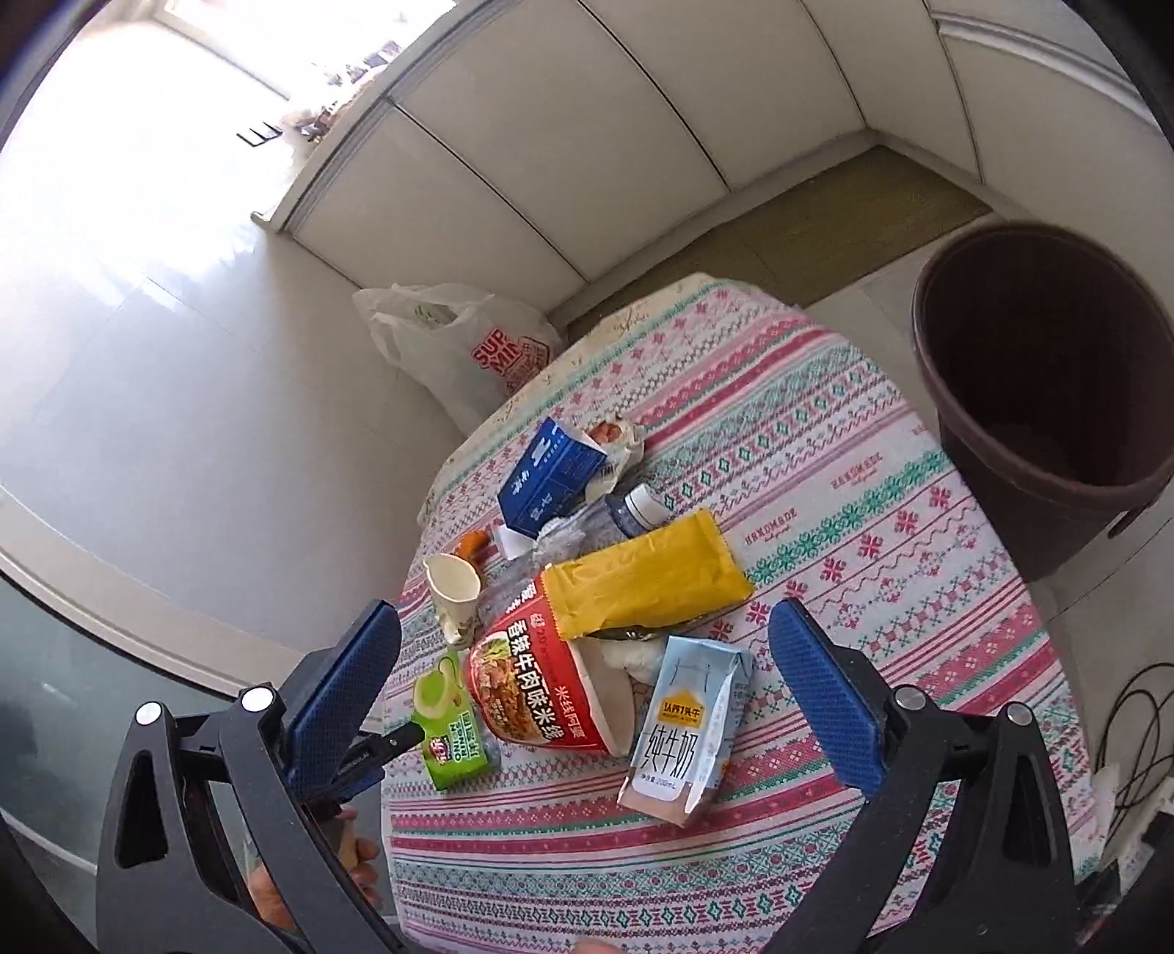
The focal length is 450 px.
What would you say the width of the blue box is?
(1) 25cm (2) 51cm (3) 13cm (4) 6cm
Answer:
(4)
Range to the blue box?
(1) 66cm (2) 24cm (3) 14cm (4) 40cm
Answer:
(4)
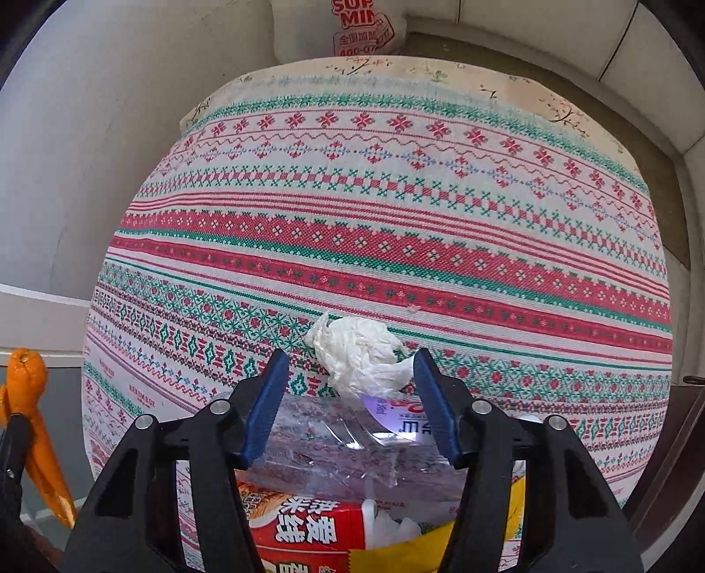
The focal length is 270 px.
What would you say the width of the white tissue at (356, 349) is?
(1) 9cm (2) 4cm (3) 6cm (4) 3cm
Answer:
(2)
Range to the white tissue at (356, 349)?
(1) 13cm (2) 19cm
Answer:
(1)
